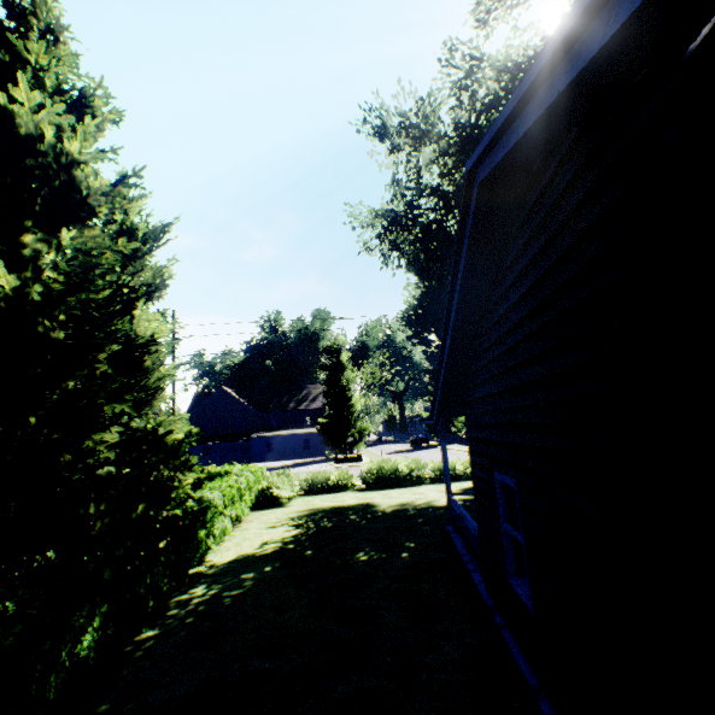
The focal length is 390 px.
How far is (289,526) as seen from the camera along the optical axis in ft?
48.0

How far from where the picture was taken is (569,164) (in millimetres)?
2963

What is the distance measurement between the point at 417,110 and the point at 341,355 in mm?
33623

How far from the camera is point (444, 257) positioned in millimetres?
20558

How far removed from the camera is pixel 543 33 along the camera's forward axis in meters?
17.6

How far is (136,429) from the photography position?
8.27 m

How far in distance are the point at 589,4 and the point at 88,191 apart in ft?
31.9

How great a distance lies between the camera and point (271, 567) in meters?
10.3

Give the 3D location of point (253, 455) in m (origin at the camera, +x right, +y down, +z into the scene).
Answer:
(-14.13, 13.47, 52.44)

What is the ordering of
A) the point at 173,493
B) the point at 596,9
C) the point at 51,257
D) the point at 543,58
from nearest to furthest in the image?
the point at 596,9
the point at 543,58
the point at 51,257
the point at 173,493

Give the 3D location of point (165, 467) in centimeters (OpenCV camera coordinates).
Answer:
(-543, 314, 1086)

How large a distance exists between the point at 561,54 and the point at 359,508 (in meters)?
17.2

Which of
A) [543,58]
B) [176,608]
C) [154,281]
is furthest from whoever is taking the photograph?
[154,281]

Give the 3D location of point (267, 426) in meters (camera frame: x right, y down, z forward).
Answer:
(-13.64, 10.54, 58.14)

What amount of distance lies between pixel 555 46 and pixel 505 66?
22.4m

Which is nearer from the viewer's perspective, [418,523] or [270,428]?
[418,523]

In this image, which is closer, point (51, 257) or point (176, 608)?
point (51, 257)

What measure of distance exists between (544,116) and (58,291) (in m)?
8.70

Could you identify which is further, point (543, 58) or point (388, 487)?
point (388, 487)

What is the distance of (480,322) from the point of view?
583cm

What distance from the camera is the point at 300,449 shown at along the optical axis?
53124 millimetres

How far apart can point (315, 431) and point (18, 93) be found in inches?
1939

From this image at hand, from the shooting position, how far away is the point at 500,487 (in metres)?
5.85
